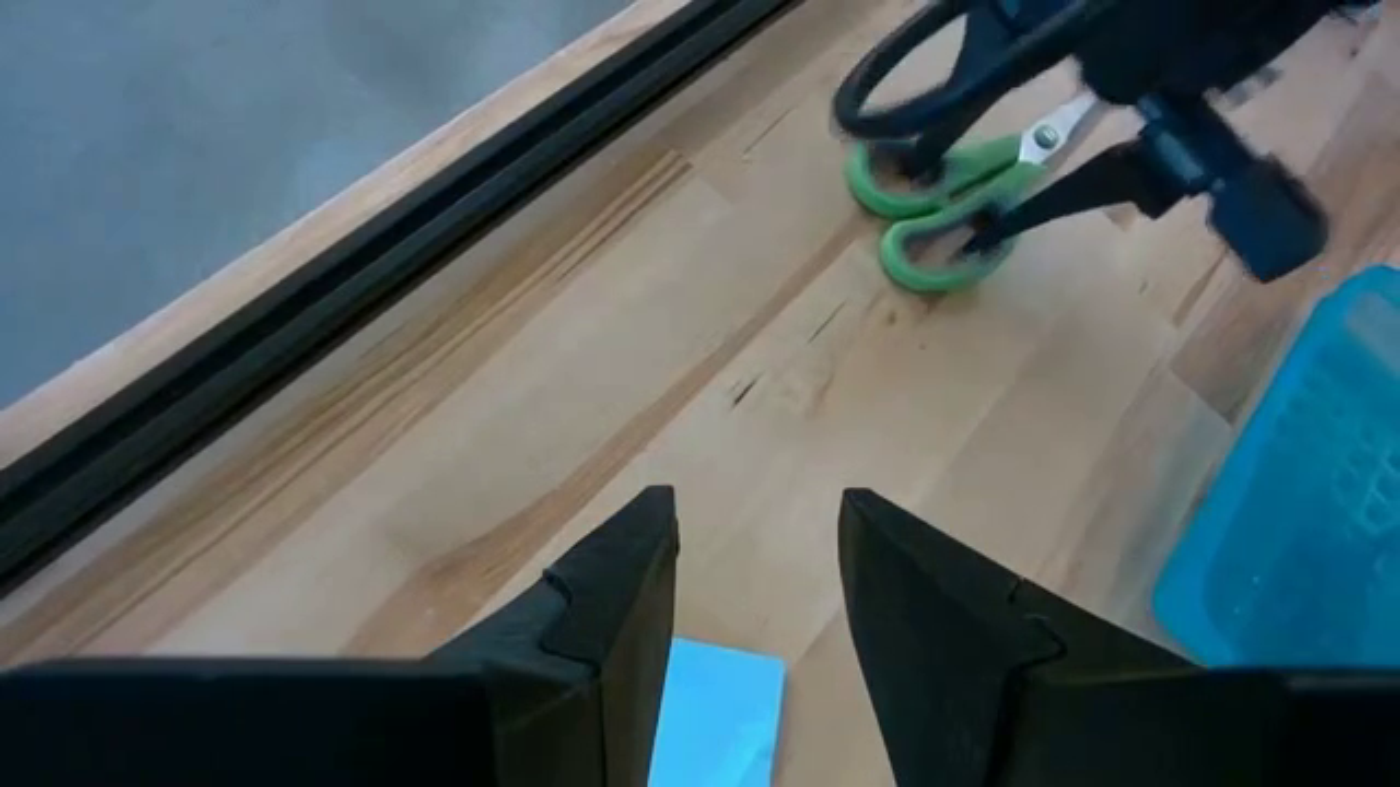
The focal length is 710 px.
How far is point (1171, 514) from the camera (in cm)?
29.9
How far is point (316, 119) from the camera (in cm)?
106.9
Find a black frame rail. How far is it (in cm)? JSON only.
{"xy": [99, 462], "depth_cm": 20.4}
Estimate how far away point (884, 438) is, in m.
0.278
